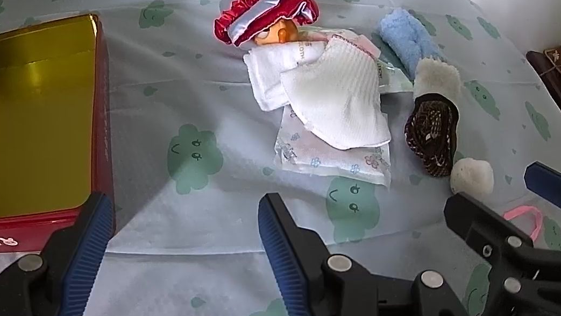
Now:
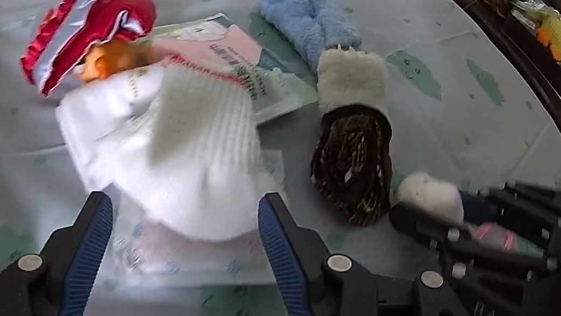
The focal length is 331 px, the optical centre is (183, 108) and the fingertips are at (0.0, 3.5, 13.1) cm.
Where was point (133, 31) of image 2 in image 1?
[305, 18]
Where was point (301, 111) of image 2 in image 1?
[402, 94]
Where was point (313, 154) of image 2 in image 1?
[407, 120]
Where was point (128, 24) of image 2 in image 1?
[304, 11]
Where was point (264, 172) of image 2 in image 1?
[381, 115]
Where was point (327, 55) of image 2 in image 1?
[422, 61]
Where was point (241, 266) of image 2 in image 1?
[360, 169]
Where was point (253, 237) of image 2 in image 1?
[368, 153]
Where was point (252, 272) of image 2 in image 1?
[366, 174]
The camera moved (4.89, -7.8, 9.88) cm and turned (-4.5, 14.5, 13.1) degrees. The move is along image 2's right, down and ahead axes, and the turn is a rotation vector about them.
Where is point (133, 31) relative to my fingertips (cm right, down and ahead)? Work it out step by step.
Same point in image 1: (305, 18)
Lens distortion: too large to triangulate
Estimated depth ≈ 20.7 cm
Right of the camera = (x - centre x) * depth / focal length = (133 - 183) * 20.7 / 331 = -3.1 cm
Down from the camera = (y - centre y) * depth / focal length = (31 - 108) * 20.7 / 331 = -4.8 cm
From the fingertips = (right, down, depth) - fingertips = (-3.1, -4.8, 20.7) - (0.0, 3.5, 13.1) = (-3.1, -8.3, 7.6) cm
Between the fingers? no
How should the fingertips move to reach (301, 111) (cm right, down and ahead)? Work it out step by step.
Same point in image 1: (402, 94)
Lens distortion: too large to triangulate
Estimated depth ≈ 23.6 cm
Right of the camera ≈ 8.8 cm
Down from the camera ≈ 0.2 cm
From the fingertips = (right, down, depth) - fingertips = (8.8, 0.2, 23.6) - (0.0, 3.5, 13.1) = (8.8, -3.3, 10.5) cm
Between the fingers? no
